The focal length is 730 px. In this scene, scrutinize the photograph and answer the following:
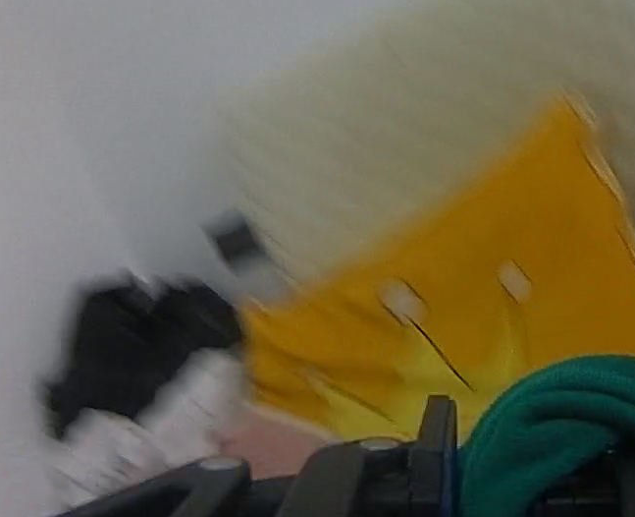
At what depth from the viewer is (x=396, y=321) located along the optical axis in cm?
90.1

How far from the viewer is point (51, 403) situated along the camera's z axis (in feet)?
4.177

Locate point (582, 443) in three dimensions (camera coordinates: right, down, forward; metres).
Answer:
(0.036, 0.026, 0.093)

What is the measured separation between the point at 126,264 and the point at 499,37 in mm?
1029

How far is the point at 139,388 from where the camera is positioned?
1.301m

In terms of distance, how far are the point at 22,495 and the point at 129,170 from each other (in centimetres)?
68.6

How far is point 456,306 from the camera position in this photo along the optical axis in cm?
83.7

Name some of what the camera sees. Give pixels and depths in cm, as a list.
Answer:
- green garment (567, 416): 9.4 cm

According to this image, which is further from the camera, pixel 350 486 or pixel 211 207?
pixel 211 207

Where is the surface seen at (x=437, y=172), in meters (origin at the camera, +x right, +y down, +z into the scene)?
(0.160, -0.116, 0.963)

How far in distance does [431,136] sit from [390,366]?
31.0cm

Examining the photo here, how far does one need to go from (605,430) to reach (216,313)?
1.364 m

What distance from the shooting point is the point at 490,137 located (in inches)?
35.54

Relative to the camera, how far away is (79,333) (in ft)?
4.401

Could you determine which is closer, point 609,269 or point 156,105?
point 609,269

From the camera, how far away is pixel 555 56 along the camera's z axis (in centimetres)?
81.6

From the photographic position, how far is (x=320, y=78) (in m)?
1.030

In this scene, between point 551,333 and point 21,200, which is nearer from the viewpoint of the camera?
point 551,333
